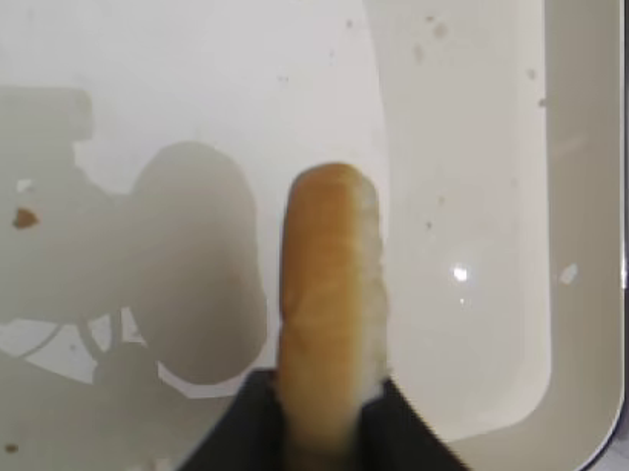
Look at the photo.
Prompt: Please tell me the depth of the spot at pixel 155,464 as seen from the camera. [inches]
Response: Close to 8.3 in.

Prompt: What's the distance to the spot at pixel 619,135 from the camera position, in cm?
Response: Close to 22.1 cm.

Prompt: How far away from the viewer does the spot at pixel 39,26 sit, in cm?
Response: 18.4 cm from the camera.

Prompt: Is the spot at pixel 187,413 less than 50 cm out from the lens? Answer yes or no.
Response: yes

